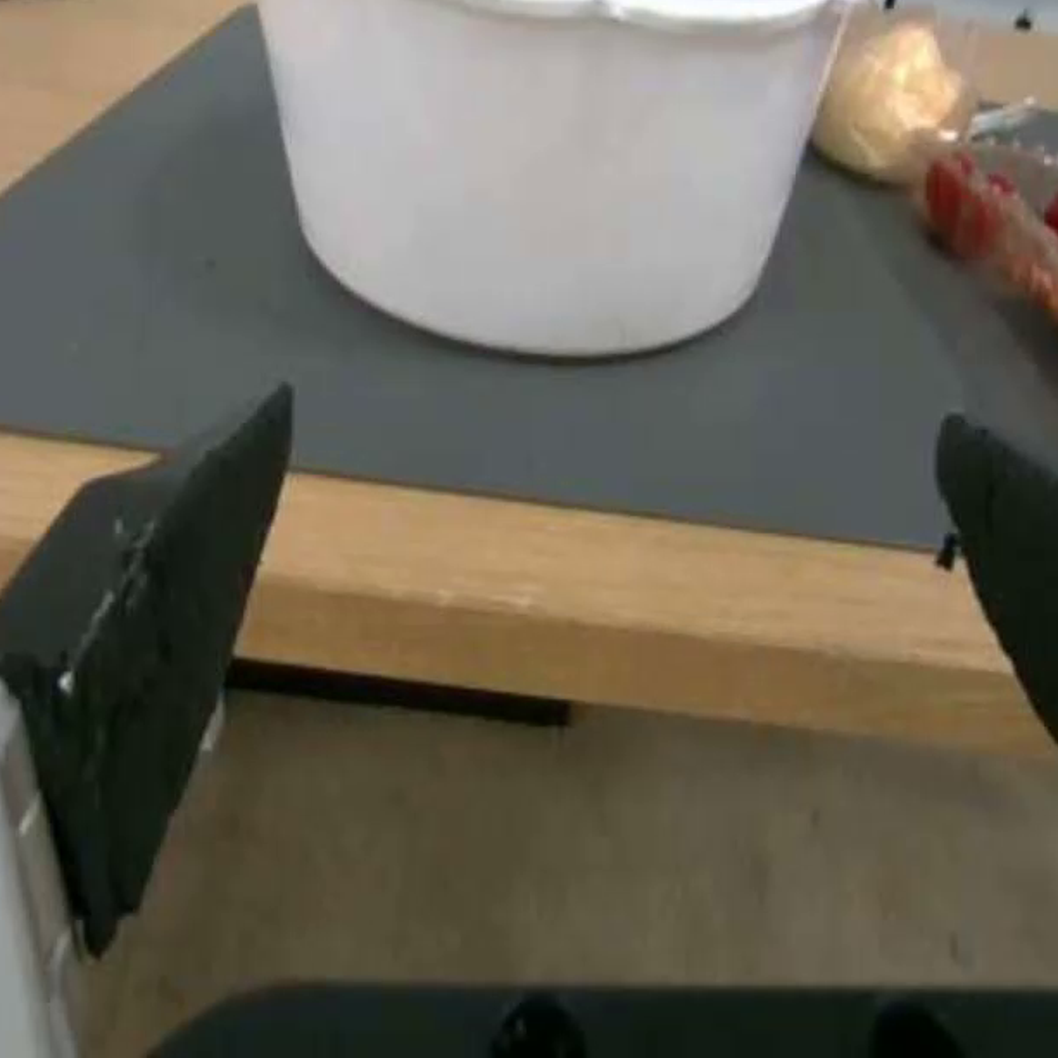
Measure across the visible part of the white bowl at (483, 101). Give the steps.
Physical size ≈ 17.5 cm
Endpoints: (271, 70), (802, 149)
Size in the image = √((802 - 271)² + (149 - 70)²) = 537 px
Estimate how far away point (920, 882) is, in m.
1.086
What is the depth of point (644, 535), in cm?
23.2
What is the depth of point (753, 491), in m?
0.247
